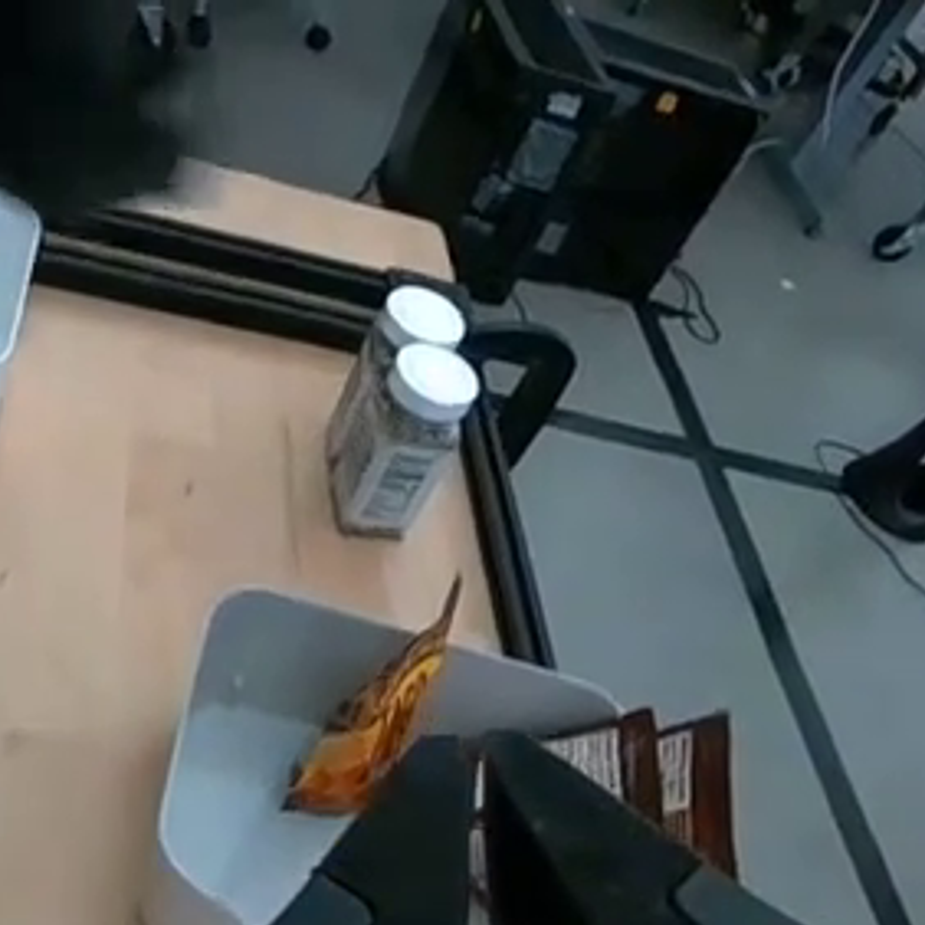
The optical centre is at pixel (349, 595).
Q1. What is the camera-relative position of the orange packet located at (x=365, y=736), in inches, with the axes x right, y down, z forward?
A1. (0.2, 2.3, 17.0)

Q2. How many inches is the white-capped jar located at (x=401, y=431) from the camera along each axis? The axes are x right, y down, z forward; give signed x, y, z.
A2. (1.0, -3.2, 21.1)

